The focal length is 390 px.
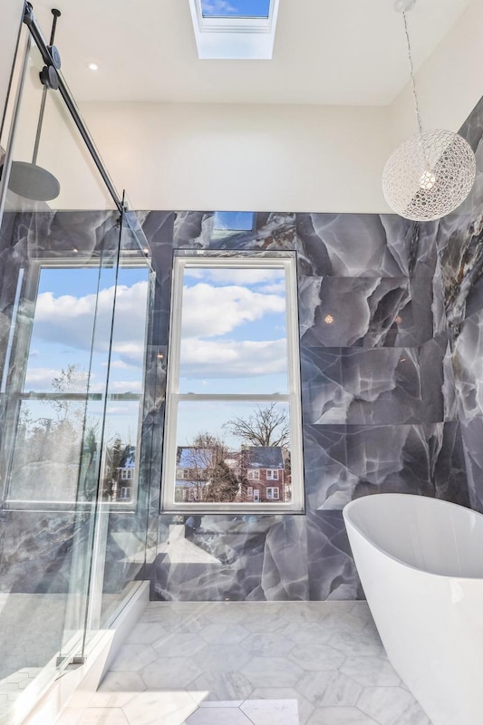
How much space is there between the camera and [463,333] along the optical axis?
2323 mm

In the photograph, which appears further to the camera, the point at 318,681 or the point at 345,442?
the point at 345,442

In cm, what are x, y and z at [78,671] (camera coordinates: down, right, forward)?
(120, -63, 159)

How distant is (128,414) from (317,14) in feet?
9.09

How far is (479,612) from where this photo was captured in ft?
3.62

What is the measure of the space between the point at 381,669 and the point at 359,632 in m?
0.36

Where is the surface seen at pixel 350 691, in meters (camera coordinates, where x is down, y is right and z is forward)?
(1.35, 0.45, 1.65)

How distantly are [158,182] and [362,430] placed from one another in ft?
8.02

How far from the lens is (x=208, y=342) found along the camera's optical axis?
2.96 m

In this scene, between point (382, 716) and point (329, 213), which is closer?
point (382, 716)

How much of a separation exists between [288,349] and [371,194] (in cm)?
141

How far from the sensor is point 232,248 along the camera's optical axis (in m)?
2.99

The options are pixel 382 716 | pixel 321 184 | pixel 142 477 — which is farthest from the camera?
pixel 321 184

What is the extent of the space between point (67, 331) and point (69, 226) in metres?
0.52

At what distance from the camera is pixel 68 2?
7.64 feet

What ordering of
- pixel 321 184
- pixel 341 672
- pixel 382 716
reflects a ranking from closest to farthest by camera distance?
pixel 382 716
pixel 341 672
pixel 321 184

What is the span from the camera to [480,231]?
2110 millimetres

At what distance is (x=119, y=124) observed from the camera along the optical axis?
122 inches

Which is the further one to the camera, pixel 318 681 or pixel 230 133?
pixel 230 133

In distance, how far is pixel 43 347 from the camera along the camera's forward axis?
1597 mm

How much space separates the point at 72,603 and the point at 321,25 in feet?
11.5

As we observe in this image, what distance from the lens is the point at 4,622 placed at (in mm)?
1365

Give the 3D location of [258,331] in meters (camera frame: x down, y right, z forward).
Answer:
(-0.24, 0.13, 2.96)
